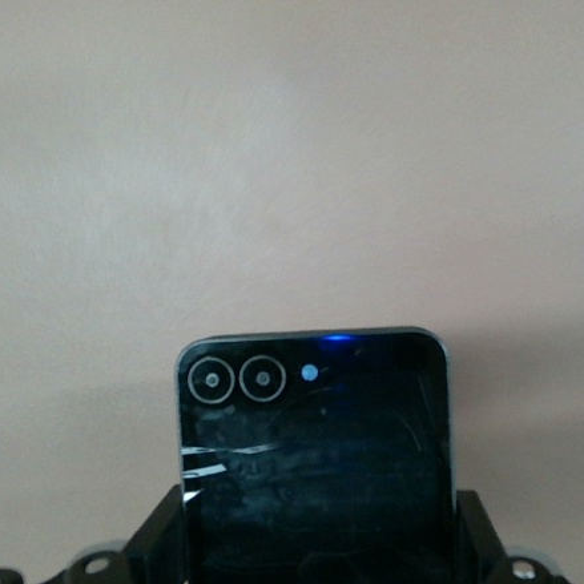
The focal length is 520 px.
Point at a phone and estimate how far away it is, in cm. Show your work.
Location: (317, 458)
Edge pixels: (184, 492), (453, 479)
Size in the image = √((453 − 184)² + (492 − 479)²) = 269 px
Actual size ≈ 7.5 cm
Distance from the camera = focal length × actual size ÷ size in the image = 520 × 7.5 ÷ 269 = 14.5 cm
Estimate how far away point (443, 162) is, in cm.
25.5
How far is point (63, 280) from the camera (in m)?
0.25
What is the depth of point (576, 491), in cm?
27.0
